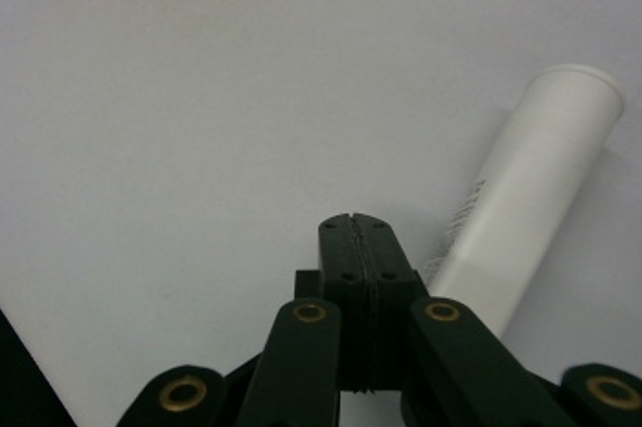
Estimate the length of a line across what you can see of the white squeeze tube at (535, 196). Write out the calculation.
Real span ~ 2.5 cm
Edge pixels: (483, 168), (565, 212)
Span in pixels = sqrt((565 - 483)**2 + (212 - 168)**2) = 93 px
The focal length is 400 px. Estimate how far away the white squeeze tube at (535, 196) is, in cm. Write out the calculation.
Depth = focal length * real span / span in pixels = 400 * 2.5 / 93 = 10.8 cm
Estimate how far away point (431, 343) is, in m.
0.062
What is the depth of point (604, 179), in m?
0.112
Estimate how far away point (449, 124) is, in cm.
12.8
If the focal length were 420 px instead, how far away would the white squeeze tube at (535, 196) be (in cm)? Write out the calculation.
Depth = focal length * real span / span in pixels = 420 * 2.5 / 93 = 11.3 cm
